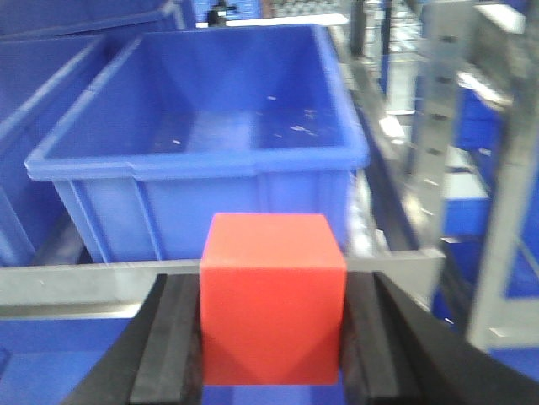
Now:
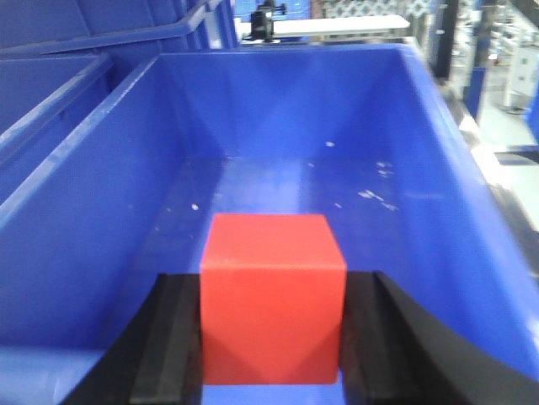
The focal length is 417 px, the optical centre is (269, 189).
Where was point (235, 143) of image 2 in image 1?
[202, 101]
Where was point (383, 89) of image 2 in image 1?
[305, 56]
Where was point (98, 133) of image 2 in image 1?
[117, 81]
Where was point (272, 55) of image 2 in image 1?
[225, 31]
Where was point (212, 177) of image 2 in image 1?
[187, 124]
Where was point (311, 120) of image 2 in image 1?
[256, 80]
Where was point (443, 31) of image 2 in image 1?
[355, 20]
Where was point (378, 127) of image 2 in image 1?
[303, 84]
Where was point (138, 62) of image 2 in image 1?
[127, 40]
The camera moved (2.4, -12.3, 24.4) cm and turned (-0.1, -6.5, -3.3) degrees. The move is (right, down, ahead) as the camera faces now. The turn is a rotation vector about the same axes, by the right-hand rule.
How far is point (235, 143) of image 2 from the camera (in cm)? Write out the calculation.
Same point in image 1: (202, 101)
Lens distortion: small
Corrected for the turn = (202, 101) rotated by (0.1, 6.5, 3.3) degrees = (255, 99)
Shift in y = 99 - 143 = -44 px
Pixels from centre = 99 - 189 = -90 px
Depth = (focal length * move down - pixels from centre * move ahead) / shift = (417 * (-12.3) - (-90) * 24.4) / (-44) = (-5129.1 - (-2196)) / (-44) = -2933.1 / (-44) = 66.7 cm
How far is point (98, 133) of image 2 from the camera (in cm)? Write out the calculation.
Same point in image 1: (117, 81)
Lens distortion: small
Corrected for the turn = (117, 81) rotated by (0.1, 6.5, 3.3) degrees = (175, 77)
Shift in x = 175 - 98 = 77 px
Pixels from centre = 175 - 269 = -94 px
Depth = (focal length * move right - pixels from centre * move ahead) / shift = (417 * 2.4 - (-94) * 24.4) / 77 = (1000.8 - (-2293.6)) / 77 = 3294.4 / 77 = 42.8 cm
